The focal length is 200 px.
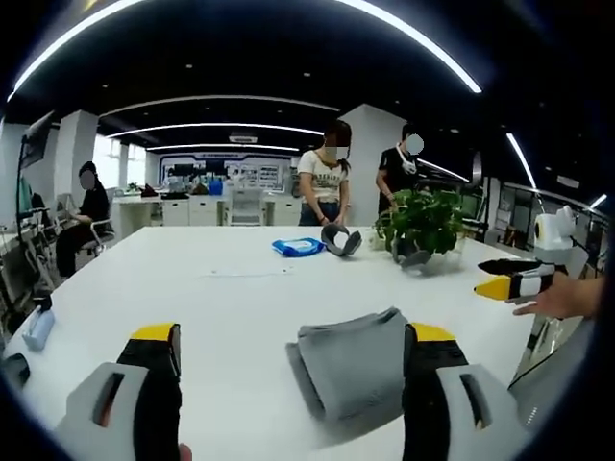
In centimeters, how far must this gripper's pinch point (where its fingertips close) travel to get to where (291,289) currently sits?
36.3

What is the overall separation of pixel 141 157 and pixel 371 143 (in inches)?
257.70

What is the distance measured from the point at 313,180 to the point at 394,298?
1113 mm

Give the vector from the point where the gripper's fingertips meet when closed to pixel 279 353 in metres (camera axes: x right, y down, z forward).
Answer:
(-0.029, 0.132, 0.146)

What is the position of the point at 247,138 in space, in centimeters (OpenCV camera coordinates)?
(-150.7, -274.3, 527.9)

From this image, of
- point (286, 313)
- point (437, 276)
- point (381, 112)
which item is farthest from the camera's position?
point (381, 112)

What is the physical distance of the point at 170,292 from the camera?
387 mm

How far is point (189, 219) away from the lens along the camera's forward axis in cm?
249.5

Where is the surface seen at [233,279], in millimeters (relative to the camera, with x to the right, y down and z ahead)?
(-173, 116, 500)

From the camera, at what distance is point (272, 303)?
0.408 m

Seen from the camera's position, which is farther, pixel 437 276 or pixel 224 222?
pixel 224 222

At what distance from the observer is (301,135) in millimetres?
5416

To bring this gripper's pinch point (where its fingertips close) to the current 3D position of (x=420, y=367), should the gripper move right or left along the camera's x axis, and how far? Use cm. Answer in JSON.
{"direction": "right", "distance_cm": 5.4}

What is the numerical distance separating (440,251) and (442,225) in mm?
95

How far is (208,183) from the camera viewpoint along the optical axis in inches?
137.04

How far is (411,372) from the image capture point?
0.061m

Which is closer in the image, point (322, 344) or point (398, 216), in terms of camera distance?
point (322, 344)

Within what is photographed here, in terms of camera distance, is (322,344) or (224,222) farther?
(224,222)

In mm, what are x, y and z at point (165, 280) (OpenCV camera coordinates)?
(-344, 120, 431)

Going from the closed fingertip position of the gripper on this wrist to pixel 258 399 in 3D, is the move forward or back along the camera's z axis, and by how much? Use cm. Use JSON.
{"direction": "forward", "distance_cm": 6.0}

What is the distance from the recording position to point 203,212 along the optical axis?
2542mm

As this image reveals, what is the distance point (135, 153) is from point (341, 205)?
21.360 ft

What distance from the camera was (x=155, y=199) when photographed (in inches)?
98.33

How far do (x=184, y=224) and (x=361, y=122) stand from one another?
133.07 inches

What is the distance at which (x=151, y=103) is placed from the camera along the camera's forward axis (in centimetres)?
281.3

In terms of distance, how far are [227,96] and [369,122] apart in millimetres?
2838

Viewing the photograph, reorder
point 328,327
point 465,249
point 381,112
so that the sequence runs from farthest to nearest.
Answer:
point 381,112
point 465,249
point 328,327
